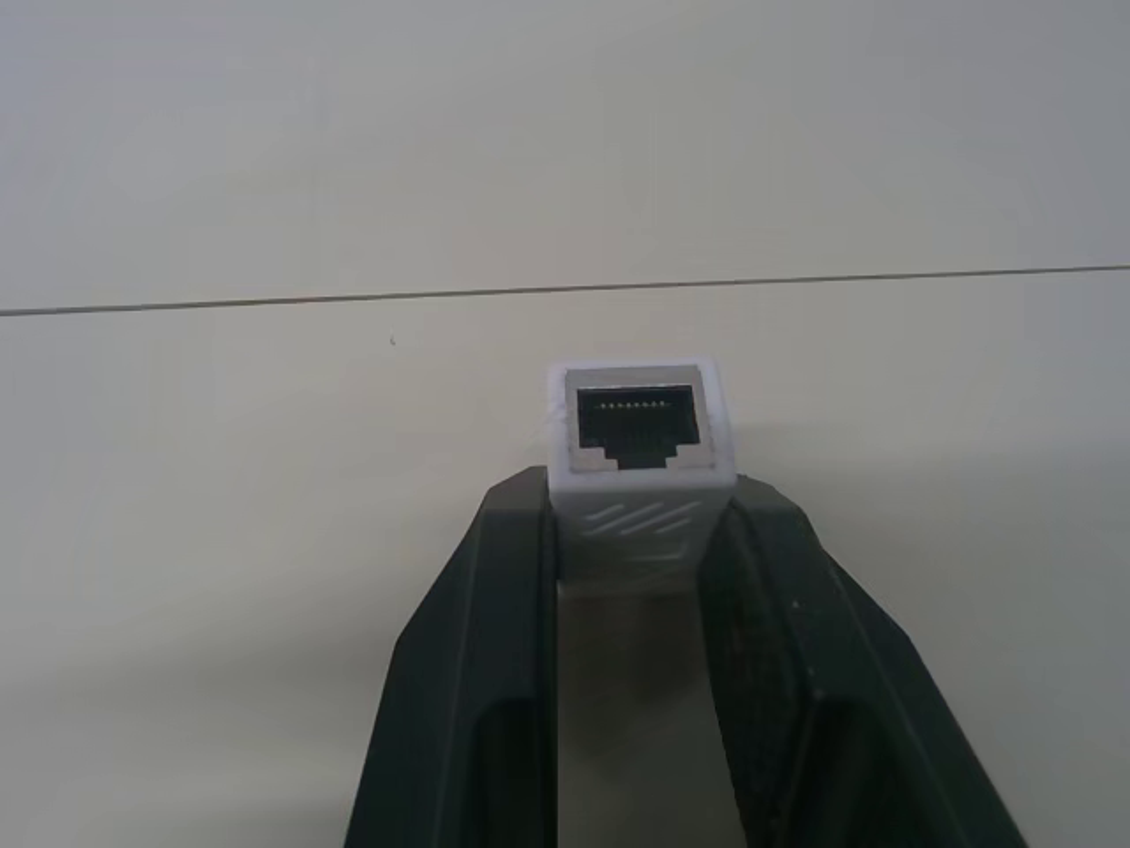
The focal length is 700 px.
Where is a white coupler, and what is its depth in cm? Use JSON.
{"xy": [640, 442], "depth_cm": 7.9}
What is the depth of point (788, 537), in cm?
7.2
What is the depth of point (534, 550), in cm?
7.1
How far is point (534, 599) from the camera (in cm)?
6.5
